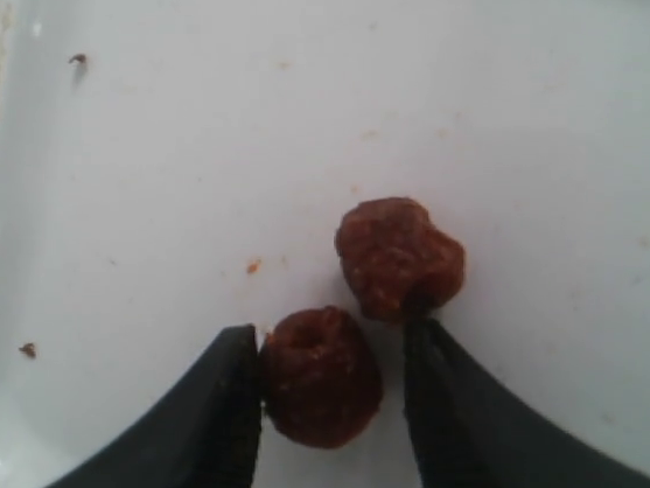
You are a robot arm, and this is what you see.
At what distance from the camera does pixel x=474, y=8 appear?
0.115 m
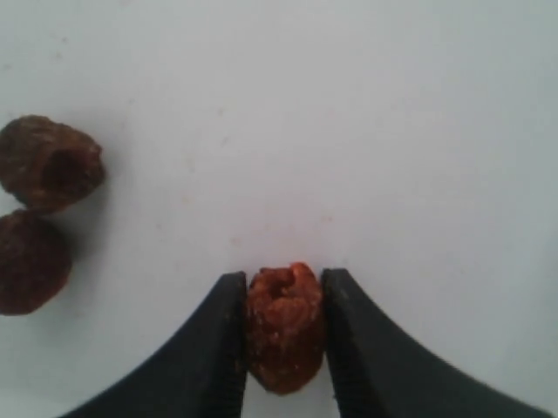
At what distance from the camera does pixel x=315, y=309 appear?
0.102 m
